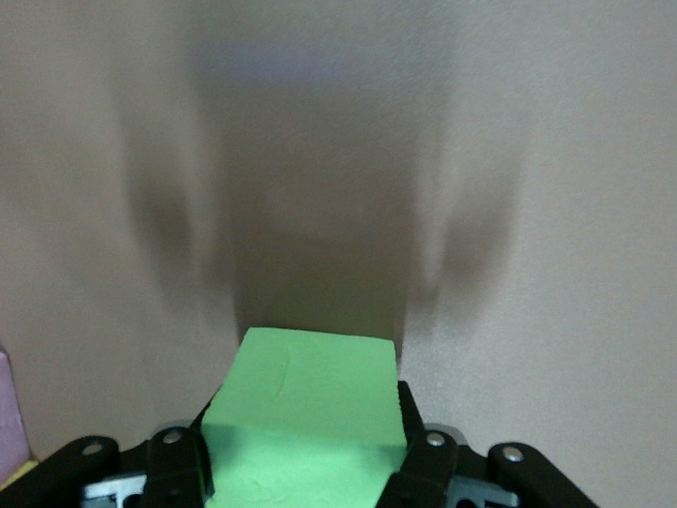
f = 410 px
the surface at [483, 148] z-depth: 14.1 centimetres
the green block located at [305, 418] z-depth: 11.8 centimetres
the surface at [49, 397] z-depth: 19.9 centimetres
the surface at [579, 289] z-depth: 15.2 centimetres
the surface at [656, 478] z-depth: 17.4 centimetres
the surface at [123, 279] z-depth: 17.4 centimetres
